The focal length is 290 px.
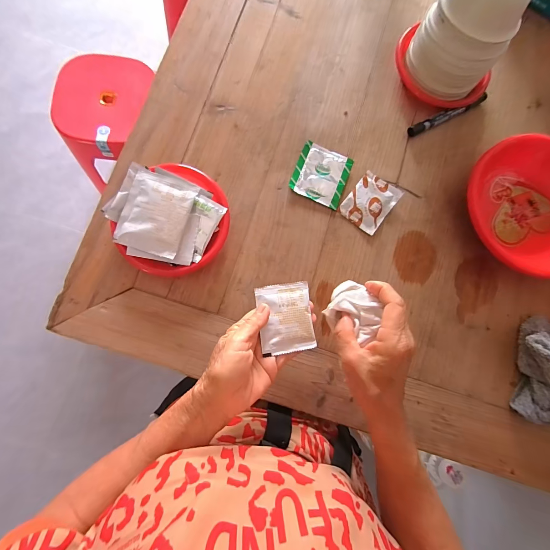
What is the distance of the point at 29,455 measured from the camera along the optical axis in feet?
3.493

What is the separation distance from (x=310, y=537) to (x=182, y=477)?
0.109 meters

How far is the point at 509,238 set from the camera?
0.402 m

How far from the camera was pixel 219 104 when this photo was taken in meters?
0.416

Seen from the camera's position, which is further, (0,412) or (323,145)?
(0,412)

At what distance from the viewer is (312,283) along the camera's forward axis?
1.273ft

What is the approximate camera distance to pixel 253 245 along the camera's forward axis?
1.277ft

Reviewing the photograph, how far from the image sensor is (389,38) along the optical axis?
17.81 inches

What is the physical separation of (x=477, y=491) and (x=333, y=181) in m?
0.935

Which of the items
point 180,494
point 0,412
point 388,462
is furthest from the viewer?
point 0,412

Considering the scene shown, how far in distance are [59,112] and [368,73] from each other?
0.819 metres

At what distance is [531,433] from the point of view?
37.5cm

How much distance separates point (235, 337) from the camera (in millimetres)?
292

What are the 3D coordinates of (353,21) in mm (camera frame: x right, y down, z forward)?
(123, -398, 451)

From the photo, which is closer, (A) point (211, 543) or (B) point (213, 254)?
(A) point (211, 543)

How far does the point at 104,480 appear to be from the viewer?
0.859 feet

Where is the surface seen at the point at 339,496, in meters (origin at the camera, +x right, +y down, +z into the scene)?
(0.055, 0.189, 0.245)

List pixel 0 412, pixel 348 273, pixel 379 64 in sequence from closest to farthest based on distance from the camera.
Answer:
pixel 348 273 < pixel 379 64 < pixel 0 412

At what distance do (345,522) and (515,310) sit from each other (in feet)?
1.166

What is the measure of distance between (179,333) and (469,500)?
3.155ft

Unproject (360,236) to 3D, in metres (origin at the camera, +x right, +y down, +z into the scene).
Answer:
(0.119, -0.053, 0.399)

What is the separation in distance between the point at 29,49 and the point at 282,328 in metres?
1.789

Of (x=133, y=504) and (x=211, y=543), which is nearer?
(x=211, y=543)
